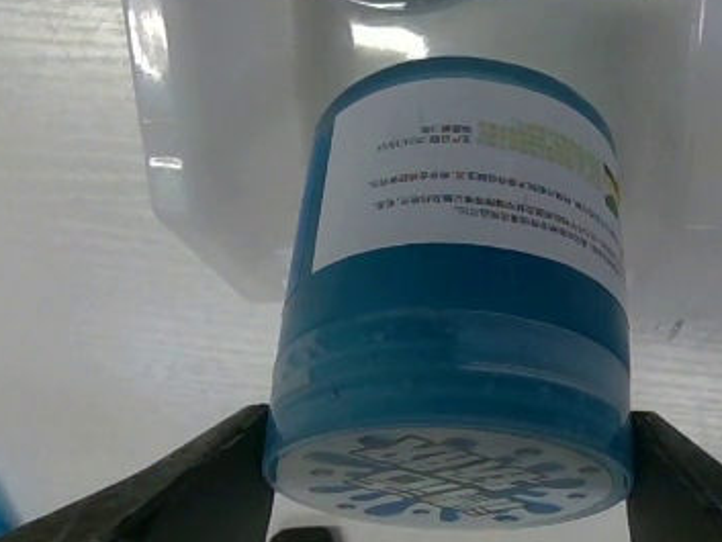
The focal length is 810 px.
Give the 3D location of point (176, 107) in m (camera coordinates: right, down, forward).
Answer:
(-0.053, -0.048, 0.249)

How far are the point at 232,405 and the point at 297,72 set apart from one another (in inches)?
4.68

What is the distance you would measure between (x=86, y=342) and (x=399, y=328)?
0.669ft

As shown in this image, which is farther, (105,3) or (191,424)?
(191,424)

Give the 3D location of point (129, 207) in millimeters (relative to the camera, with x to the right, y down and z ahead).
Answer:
(-73, -20, 271)

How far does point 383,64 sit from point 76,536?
0.577 ft

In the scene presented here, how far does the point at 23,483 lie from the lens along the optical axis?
324 mm

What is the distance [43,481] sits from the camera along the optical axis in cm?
32.1

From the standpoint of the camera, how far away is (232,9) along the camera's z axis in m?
0.22

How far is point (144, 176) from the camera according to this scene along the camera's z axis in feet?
0.87

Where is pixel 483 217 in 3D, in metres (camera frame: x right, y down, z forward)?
(0.019, -0.008, 0.125)

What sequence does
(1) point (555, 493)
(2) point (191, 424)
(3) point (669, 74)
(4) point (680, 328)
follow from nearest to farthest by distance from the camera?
(1) point (555, 493)
(3) point (669, 74)
(4) point (680, 328)
(2) point (191, 424)

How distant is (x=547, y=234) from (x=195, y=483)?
0.06 m

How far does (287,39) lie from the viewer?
24.0cm

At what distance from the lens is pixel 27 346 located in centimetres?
29.9

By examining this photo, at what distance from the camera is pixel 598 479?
12.1 cm

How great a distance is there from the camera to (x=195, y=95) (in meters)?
0.24

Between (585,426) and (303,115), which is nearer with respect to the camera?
(585,426)

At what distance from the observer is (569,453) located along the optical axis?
0.11m

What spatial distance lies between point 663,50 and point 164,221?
16.2 cm

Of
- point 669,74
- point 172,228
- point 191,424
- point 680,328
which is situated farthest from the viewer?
point 191,424

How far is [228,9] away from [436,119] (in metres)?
0.10

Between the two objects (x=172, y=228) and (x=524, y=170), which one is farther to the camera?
(x=172, y=228)
